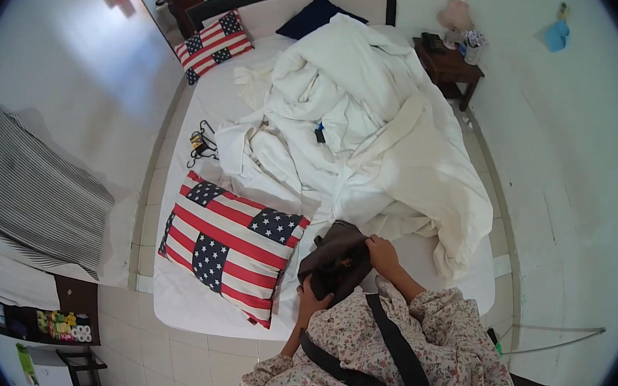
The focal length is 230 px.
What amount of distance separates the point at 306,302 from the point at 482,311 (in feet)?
2.496

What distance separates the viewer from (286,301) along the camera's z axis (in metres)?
0.754

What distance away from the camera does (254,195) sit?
2.788 feet

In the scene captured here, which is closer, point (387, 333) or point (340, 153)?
point (387, 333)

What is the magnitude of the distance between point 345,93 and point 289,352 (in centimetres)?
87.5

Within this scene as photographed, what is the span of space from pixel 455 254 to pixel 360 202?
420mm

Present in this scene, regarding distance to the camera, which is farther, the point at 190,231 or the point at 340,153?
the point at 340,153

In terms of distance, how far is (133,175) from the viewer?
1647mm

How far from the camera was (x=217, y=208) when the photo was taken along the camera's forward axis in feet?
2.375

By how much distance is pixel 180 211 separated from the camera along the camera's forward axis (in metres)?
0.778

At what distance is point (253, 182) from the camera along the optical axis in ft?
2.843

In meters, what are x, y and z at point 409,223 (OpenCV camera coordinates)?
(0.370, 0.113, 0.778)

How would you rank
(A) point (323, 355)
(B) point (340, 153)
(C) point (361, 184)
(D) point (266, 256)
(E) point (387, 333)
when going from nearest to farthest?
(E) point (387, 333), (A) point (323, 355), (D) point (266, 256), (C) point (361, 184), (B) point (340, 153)

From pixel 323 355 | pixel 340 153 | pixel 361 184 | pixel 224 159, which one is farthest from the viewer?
pixel 224 159

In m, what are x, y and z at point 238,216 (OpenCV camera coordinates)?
(-0.223, 0.074, 0.707)

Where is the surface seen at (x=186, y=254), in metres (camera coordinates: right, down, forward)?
(-0.430, 0.217, 0.704)

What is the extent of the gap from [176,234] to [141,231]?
55.80 inches

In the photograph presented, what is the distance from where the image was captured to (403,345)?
0.713 ft

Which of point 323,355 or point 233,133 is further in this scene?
point 233,133

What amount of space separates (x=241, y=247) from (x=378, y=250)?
40.6 centimetres

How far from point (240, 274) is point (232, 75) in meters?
1.270

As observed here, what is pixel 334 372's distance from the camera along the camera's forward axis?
23.5cm

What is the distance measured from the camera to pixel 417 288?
0.475m
